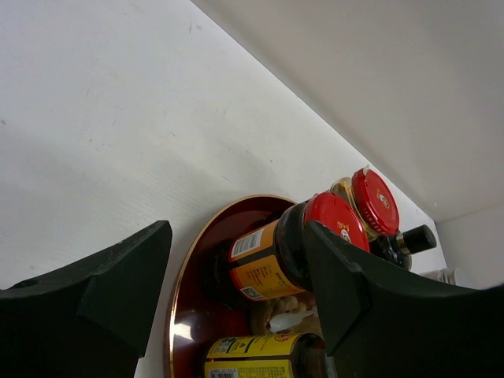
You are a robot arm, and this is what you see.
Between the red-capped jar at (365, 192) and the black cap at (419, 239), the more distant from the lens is the black cap.
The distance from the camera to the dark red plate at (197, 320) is ten inches.
